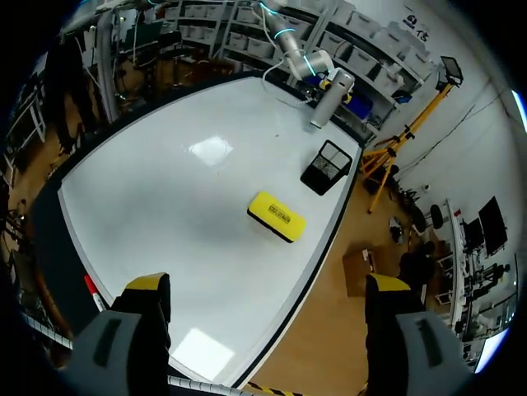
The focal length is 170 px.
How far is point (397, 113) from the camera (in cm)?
149.9
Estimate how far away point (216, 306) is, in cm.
23.3
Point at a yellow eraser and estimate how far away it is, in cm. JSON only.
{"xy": [266, 209], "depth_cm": 31.8}
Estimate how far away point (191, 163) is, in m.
0.34
